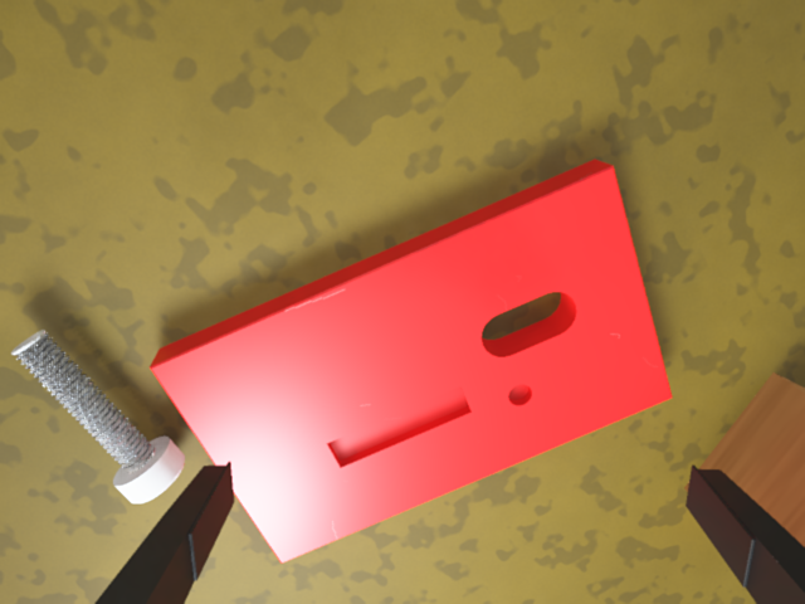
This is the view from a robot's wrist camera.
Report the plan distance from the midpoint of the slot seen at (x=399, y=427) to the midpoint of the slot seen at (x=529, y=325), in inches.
1.9 inches.
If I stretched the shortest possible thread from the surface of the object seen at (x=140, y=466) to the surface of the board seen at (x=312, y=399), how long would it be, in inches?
0.3 inches.
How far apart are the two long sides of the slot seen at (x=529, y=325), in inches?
0.6 inches.
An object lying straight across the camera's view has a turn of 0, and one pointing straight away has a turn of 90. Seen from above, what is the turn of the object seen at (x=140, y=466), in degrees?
61 degrees.
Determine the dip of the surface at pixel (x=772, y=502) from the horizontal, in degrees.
90 degrees.
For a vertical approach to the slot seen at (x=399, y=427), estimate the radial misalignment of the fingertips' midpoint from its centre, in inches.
0.7 inches.
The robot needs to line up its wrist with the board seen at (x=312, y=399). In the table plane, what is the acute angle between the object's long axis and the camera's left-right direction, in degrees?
22 degrees.
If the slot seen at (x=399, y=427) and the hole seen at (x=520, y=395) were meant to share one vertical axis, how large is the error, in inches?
1.5 inches.
